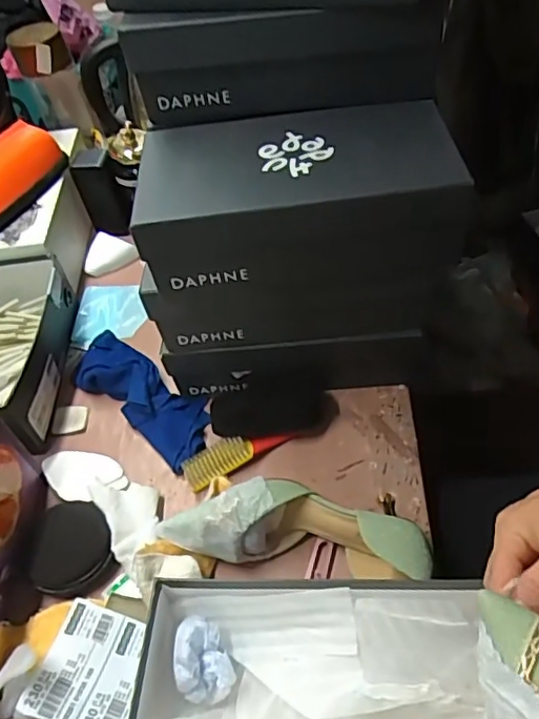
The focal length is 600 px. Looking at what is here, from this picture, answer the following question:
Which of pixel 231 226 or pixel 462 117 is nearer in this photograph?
pixel 231 226

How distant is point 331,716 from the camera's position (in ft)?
1.533

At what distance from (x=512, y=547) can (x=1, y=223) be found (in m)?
0.750

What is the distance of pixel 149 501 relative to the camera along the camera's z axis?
0.655 metres

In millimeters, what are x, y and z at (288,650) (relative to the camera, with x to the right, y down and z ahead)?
(17, 244, 501)

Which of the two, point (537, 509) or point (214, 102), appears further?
point (214, 102)

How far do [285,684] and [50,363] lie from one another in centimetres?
47.5

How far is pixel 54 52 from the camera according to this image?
3.035 feet

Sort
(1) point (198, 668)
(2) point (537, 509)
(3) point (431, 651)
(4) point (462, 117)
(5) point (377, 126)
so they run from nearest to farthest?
(2) point (537, 509)
(3) point (431, 651)
(1) point (198, 668)
(5) point (377, 126)
(4) point (462, 117)

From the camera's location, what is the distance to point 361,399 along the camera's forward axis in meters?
0.713

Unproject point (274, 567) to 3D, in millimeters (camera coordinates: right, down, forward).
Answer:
(6, 209, 602)

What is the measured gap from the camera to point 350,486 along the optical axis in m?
0.651

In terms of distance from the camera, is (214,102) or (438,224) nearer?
(438,224)

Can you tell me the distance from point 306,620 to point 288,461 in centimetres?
20.5

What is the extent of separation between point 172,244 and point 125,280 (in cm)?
37.3

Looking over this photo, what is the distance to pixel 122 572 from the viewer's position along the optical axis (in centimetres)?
62.0

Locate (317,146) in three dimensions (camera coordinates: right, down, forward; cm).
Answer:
(4.6, -19.9, 55.5)

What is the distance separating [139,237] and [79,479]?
0.977 ft

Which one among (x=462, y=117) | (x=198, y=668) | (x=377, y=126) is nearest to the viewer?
(x=198, y=668)

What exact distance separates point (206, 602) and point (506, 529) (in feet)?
0.914

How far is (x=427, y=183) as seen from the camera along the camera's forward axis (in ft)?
1.652

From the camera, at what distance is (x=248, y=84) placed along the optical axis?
0.592 metres

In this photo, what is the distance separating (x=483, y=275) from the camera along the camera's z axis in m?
1.221
